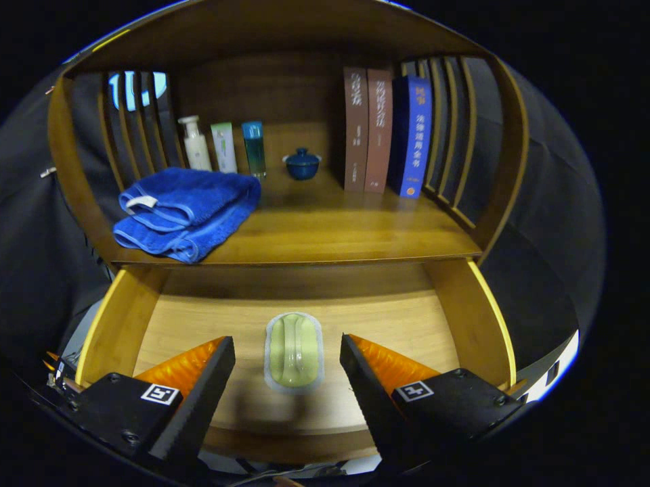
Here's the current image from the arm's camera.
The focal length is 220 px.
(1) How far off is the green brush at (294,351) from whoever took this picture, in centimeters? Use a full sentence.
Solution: The z-distance from the camera to the green brush at (294,351) is 24.6 centimeters.
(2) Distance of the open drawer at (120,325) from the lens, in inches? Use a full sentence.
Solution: Seen from the camera, the open drawer at (120,325) lies at a depth of 7.0 inches.
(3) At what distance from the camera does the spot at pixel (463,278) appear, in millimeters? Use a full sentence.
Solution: The estimated depth of the spot at pixel (463,278) from the camera is 269 millimeters.
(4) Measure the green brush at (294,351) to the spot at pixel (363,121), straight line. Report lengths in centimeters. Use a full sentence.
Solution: As the crow flies, the green brush at (294,351) to the spot at pixel (363,121) is 39.1 centimeters.
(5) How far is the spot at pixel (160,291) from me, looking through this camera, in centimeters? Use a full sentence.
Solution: Measured from the camera, the spot at pixel (160,291) is 29.8 centimeters away.
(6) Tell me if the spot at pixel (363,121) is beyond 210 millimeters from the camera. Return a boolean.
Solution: True
